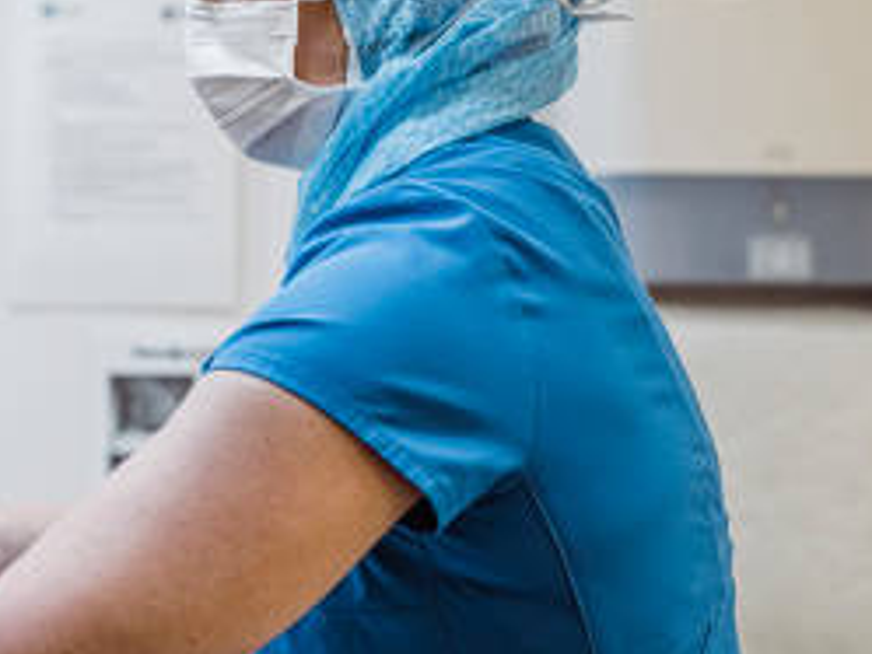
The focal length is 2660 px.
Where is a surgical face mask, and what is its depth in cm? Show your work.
Position in the image: (260, 82)
Edges: (197, 1), (316, 155)
Apparent size = sqrt((316 - 197)**2 + (155 - 1)**2) = 195 px
True size ~ 13.3 cm
Depth = focal length * true size / apparent size = 2660 * 13.3 / 195 = 181.4 cm
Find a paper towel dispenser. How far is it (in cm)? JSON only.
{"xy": [775, 120], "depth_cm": 260.8}
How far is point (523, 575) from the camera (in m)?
1.536
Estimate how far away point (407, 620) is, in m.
1.561
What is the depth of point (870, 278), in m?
2.615
